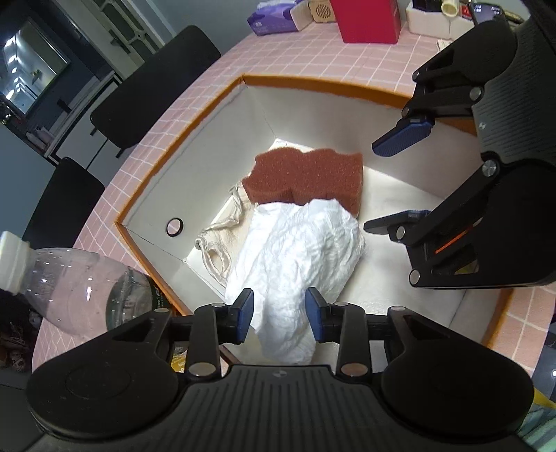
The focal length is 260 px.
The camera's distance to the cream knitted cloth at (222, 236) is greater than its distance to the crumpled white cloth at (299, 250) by 12 cm.
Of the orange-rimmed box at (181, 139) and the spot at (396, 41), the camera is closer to the orange-rimmed box at (181, 139).
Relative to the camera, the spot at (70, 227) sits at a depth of 49 cm.
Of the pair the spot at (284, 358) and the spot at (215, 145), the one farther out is the spot at (215, 145).
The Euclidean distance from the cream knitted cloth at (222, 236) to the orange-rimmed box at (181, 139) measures 11 cm.
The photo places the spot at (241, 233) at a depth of 29 cm.
